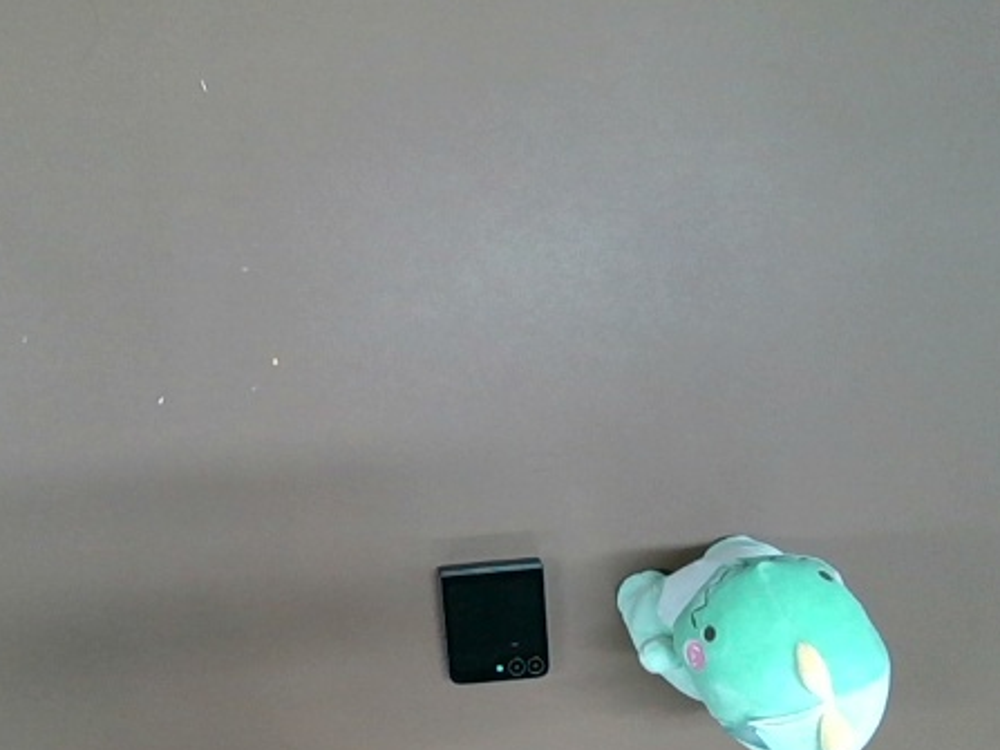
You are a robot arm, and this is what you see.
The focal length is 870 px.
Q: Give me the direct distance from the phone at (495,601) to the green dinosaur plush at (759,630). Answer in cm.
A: 20.2
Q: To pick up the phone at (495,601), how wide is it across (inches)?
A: 2.8
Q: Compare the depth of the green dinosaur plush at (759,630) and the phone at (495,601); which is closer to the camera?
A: green dinosaur plush
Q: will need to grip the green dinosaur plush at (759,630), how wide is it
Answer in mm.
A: 99
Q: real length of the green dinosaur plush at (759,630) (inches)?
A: 5.6
